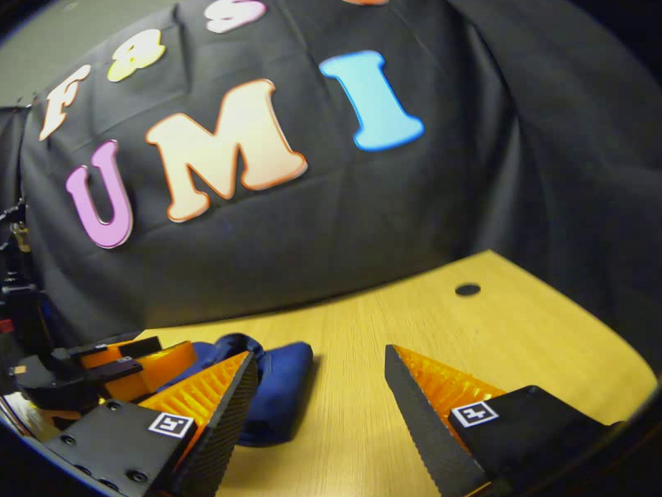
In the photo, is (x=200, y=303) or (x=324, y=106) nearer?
(x=324, y=106)

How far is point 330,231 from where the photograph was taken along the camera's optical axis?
0.637 meters

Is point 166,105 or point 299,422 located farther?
point 166,105

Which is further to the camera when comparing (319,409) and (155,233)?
(155,233)

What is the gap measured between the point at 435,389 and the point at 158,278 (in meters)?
0.780

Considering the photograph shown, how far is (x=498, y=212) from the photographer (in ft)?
2.088

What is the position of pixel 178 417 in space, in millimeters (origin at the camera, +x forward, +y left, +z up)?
(62, 52, -68)

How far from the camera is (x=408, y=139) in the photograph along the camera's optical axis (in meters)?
0.571

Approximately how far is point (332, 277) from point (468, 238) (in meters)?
0.395

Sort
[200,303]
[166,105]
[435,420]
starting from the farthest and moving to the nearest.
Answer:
1. [200,303]
2. [166,105]
3. [435,420]

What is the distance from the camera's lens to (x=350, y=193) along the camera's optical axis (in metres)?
0.611

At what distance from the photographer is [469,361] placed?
31.4 centimetres

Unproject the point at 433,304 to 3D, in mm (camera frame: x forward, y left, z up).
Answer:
(505, -212, -132)

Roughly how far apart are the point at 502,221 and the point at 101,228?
3.882ft

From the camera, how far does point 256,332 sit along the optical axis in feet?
2.064

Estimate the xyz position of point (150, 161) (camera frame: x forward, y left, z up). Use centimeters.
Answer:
(53.1, 46.7, 25.4)

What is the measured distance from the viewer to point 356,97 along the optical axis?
53.6cm

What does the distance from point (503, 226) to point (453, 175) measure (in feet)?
0.771

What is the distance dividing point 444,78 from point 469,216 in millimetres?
440

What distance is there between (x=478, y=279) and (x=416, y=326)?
0.673ft

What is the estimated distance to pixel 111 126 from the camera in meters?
0.473

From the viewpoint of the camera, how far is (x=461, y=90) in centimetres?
53.8

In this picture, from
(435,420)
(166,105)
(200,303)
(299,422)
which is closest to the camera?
(435,420)
